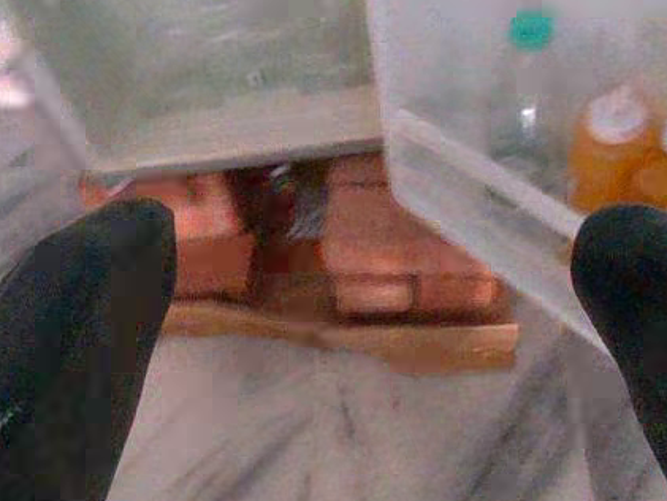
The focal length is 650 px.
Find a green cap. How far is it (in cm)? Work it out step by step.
Position in the image: (531, 32)
Endpoints: (509, 30), (552, 30)
Apparent span = 552 - 509 = 43 px
Actual span ~ 3.0 cm
Distance from the camera = focal length * actual span / apparent span = 650 * 3.0 / 43 = 45.3 cm
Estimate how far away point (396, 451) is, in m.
0.772
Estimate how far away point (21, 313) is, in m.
0.066
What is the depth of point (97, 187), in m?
0.841
